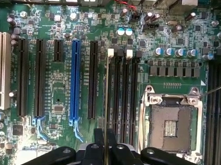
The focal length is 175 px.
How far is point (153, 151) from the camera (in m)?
0.101
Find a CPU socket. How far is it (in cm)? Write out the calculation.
Pixel: (170, 125)
Edges: (138, 122), (201, 125)
Apparent span = sqrt((201 - 138)^2 + (125 - 122)^2) = 63 px
Physical span: about 7.8 cm
Distance from the camera = focal length * physical span / apparent span = 175 * 7.8 / 63 = 21.7 cm
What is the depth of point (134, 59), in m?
0.199
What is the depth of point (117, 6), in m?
0.207
